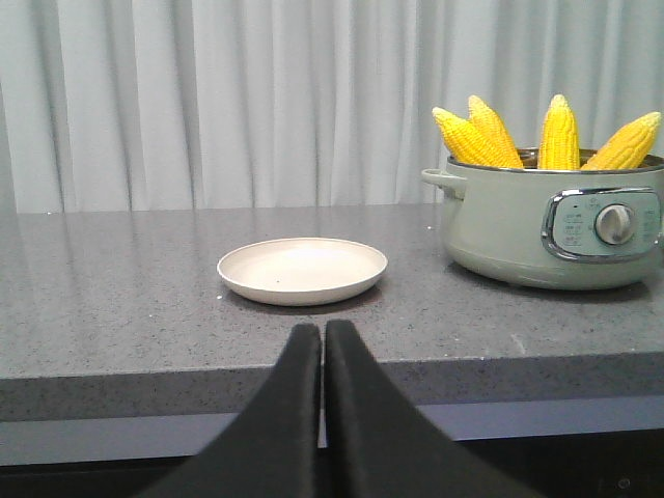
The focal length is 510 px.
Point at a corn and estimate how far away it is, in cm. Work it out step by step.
Position in the image: (626, 149)
Edge pixels: (614, 134), (641, 161)
Apparent size = √((641 - 614)² + (161 - 134)²) = 38 px
True size ≈ 4.4 cm
Depth = focal length × true size / apparent size = 510 × 4.4 / 38 = 59.1 cm
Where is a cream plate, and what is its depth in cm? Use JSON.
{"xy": [312, 270], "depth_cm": 62.7}
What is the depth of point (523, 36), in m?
0.971
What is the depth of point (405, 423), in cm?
6.1
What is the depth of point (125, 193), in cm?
103.8
